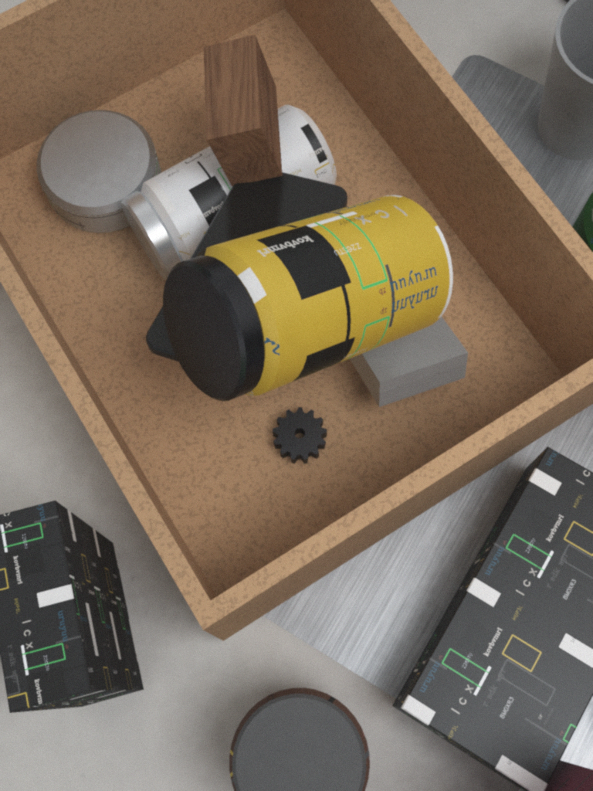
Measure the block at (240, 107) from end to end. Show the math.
True span ≈ 8.7 cm
Endpoints: (236, 40), (246, 181)
Span in the image = √((246 - 236)² + (181 - 40)²) = 141 px
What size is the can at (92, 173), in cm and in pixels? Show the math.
True span ≈ 8.7 cm
Endpoints: (65, 221), (126, 115)
Span in the image = √((126 - 65)² + (221 - 115)²) = 122 px
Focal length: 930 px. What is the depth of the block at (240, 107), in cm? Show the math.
Distance from the camera = focal length × true span / span in the image = 930 × 8.7 / 141 = 57.4 cm
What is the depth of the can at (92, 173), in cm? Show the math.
Distance from the camera = focal length × true span / span in the image = 930 × 8.7 / 122 = 66.3 cm
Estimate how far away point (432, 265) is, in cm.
51.1
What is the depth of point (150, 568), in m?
0.612
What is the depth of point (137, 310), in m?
0.662
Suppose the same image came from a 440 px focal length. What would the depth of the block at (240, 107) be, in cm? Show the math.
Distance from the camera = focal length × true span / span in the image = 440 × 8.7 / 141 = 27.1 cm
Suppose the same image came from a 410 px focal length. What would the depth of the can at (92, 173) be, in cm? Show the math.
Distance from the camera = focal length × true span / span in the image = 410 × 8.7 / 122 = 29.2 cm
